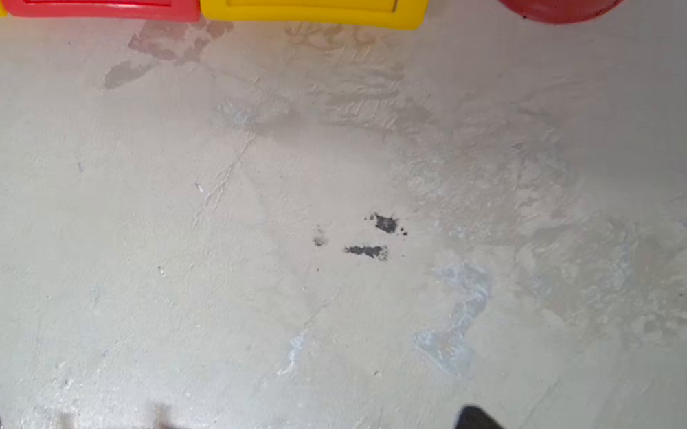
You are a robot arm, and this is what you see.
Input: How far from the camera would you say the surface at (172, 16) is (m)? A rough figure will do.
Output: The surface at (172, 16) sits about 0.24m away.
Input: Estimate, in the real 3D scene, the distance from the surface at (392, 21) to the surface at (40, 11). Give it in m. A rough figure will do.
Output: Approximately 0.20m.
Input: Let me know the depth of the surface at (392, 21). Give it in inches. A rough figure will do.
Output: 10in from the camera.
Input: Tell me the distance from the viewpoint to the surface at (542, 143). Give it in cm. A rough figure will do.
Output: 29cm, roughly.
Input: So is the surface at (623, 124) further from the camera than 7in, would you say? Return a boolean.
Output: True
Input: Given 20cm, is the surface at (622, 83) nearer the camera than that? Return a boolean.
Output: False
